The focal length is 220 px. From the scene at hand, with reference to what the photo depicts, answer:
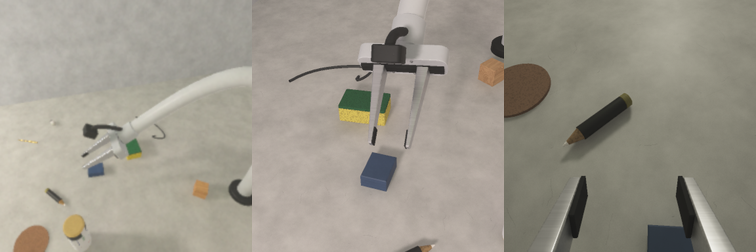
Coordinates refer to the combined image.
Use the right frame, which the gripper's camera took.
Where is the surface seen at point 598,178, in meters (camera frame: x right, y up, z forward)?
(-0.033, -0.055, 0.232)

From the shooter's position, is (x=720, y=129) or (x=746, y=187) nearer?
(x=746, y=187)

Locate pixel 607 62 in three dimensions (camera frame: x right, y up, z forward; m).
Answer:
(-0.033, 0.095, 0.329)

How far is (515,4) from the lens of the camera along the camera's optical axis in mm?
446

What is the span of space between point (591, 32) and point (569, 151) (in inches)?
8.69

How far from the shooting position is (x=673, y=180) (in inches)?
8.80

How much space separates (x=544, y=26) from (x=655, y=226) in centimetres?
37.7

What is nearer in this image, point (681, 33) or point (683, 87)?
point (683, 87)

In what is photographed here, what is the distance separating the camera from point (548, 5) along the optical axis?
0.43 metres

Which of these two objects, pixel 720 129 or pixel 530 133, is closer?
pixel 720 129

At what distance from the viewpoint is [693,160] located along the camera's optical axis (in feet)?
0.77

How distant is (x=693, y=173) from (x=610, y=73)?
178 millimetres

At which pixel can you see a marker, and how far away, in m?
(600, 118), 0.253 m

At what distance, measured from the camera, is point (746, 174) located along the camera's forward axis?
22.1 cm

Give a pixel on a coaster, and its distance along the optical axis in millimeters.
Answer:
[515,90], 307 millimeters

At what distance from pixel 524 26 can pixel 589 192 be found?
13.33 inches

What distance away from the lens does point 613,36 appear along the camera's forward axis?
1.185 feet

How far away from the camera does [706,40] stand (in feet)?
1.10

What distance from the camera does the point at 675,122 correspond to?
0.855ft
